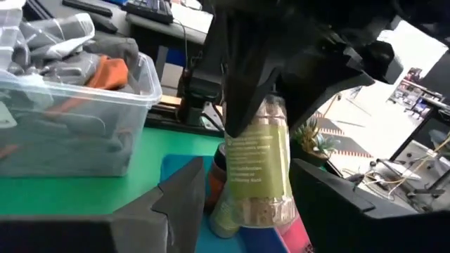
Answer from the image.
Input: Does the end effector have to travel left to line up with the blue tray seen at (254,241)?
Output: No.
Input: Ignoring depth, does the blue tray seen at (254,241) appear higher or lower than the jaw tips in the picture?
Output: The blue tray seen at (254,241) is lower in the picture.
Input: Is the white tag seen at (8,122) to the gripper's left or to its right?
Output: In the photo, the white tag seen at (8,122) is found to the left of the gripper.
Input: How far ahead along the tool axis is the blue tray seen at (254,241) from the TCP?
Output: To be level with the blue tray seen at (254,241), the gripper must still advance 13.6cm.
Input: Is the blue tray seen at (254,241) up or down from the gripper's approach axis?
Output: In the gripper frame, the vertical direction toward the blue tray seen at (254,241) is down.
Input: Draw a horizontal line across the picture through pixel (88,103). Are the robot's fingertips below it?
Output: Yes.
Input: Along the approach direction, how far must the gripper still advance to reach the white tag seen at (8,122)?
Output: The axial distance from the jaws to the white tag seen at (8,122) is 13.4cm.
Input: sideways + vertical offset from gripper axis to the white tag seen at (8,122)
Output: To line the gripper up with the white tag seen at (8,122) in its own frame, it should move 24.8cm left and 2.5cm down.
